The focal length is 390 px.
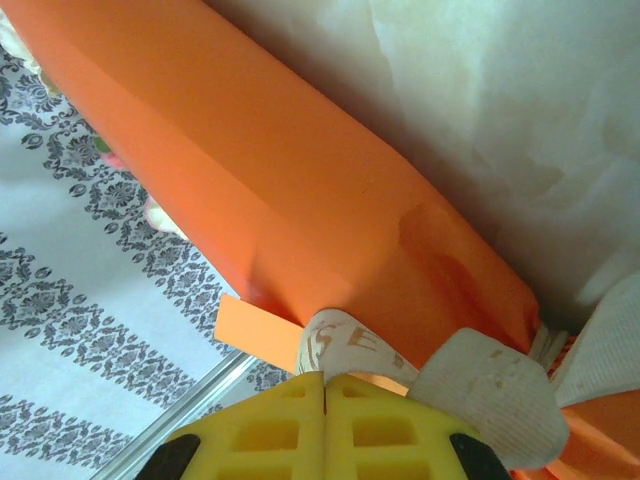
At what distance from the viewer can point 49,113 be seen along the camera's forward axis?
315mm

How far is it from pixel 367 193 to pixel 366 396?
0.174 ft

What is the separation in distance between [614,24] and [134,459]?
82.4 cm

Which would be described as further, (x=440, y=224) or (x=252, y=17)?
(x=252, y=17)

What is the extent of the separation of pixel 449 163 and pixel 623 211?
0.047 m

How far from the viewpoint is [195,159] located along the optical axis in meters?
0.119

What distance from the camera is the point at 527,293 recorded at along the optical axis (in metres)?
0.116

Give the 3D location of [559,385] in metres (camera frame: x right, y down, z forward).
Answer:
(0.056, 0.033, 0.091)

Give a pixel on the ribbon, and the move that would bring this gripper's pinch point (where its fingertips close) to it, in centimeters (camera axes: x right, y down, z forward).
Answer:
(335, 345), offset (0.3, -1.1, 0.0)

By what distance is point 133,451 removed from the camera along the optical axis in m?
0.678

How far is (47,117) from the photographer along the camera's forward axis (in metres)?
0.316

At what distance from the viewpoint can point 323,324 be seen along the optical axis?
10.2cm

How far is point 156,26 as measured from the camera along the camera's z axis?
129mm

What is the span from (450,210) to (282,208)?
0.156ft

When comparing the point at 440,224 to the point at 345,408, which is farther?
the point at 440,224

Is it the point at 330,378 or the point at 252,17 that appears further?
the point at 252,17

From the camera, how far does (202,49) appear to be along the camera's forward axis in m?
0.126

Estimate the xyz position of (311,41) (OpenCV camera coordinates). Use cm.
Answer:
(-0.3, -7.0, 13.4)
